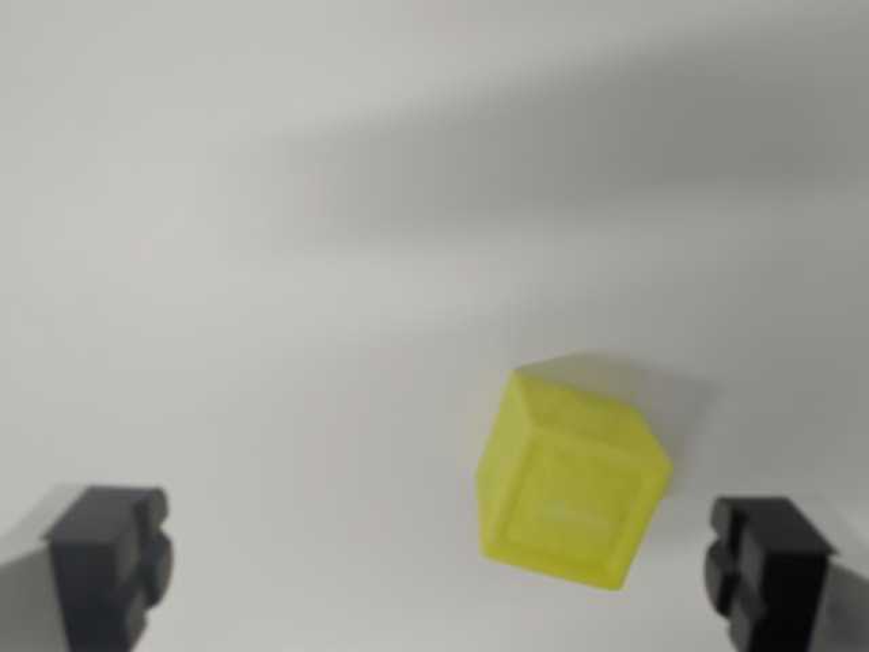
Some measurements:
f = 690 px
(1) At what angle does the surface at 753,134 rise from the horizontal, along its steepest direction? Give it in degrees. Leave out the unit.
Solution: 0
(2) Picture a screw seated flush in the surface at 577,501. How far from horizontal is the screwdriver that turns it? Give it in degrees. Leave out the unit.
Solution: 89
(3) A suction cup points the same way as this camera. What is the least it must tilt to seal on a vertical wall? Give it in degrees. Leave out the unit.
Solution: 73
